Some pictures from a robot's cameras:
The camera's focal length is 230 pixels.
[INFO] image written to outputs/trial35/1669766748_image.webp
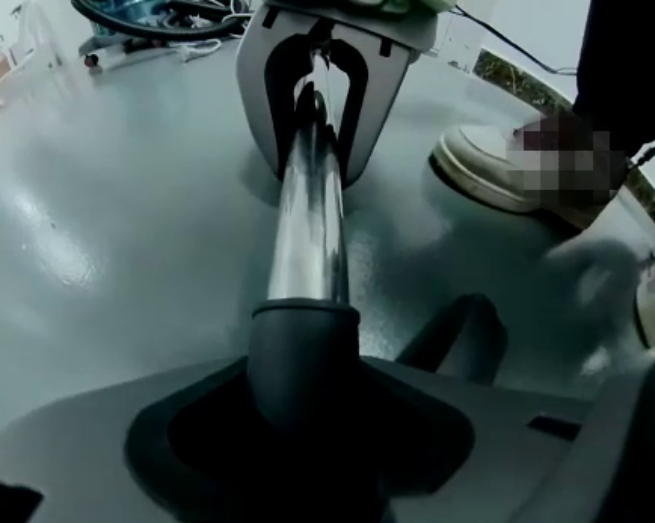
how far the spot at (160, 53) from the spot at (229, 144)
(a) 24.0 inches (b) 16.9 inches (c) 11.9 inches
(a) 24.0 inches

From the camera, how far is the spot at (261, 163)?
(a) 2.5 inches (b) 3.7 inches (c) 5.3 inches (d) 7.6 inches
(d) 7.6 inches

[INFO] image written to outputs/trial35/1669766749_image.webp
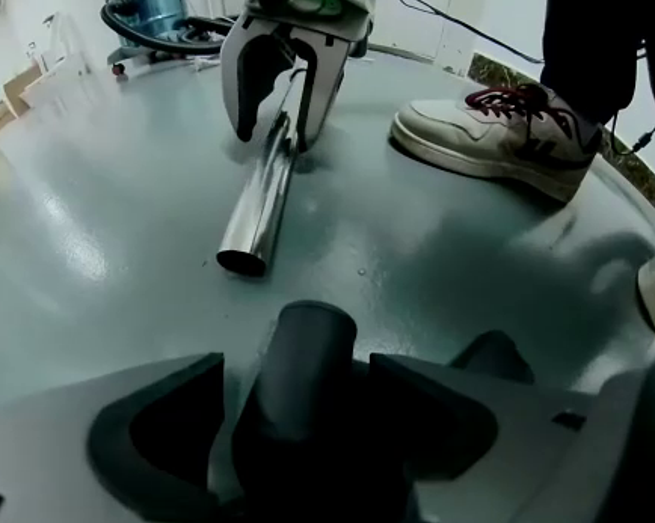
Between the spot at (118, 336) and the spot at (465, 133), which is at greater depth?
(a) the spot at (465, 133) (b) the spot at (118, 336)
(a) the spot at (465, 133)

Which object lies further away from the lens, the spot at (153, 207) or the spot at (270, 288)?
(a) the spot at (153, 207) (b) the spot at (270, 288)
(a) the spot at (153, 207)

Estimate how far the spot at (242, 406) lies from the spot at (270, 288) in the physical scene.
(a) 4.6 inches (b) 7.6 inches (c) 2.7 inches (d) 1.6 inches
(c) 2.7 inches

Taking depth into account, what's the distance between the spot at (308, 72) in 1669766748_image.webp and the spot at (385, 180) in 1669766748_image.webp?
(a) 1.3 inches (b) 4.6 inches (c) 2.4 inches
(b) 4.6 inches

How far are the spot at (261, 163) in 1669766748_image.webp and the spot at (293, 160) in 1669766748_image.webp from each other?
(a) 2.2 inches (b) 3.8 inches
(b) 3.8 inches

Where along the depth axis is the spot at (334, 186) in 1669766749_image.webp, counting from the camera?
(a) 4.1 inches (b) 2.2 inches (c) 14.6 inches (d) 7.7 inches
(d) 7.7 inches

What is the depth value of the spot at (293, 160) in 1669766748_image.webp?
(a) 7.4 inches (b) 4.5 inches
(b) 4.5 inches

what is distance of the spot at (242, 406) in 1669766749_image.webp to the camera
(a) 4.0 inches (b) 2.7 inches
(a) 4.0 inches

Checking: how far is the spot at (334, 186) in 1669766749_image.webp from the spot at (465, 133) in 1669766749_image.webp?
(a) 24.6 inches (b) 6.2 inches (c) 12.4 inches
(b) 6.2 inches

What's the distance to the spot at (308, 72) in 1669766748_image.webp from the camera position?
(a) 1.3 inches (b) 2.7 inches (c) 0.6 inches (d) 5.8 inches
(d) 5.8 inches

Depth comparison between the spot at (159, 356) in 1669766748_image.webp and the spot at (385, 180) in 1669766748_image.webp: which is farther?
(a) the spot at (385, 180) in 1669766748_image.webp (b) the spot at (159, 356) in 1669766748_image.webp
(a) the spot at (385, 180) in 1669766748_image.webp

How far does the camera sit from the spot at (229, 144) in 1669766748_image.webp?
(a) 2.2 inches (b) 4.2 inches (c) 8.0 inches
(c) 8.0 inches

